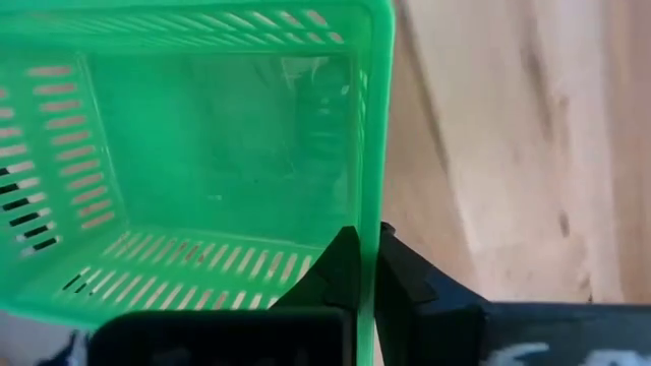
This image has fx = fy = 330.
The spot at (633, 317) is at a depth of 3.5 centimeters.
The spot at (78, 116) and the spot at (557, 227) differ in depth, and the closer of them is the spot at (557, 227).
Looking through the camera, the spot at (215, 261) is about 17.3 centimeters away.
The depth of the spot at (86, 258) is 17.3 centimeters.
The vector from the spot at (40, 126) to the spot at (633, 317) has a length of 21.0 centimeters.
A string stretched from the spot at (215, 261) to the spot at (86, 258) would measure 6.9 centimeters.
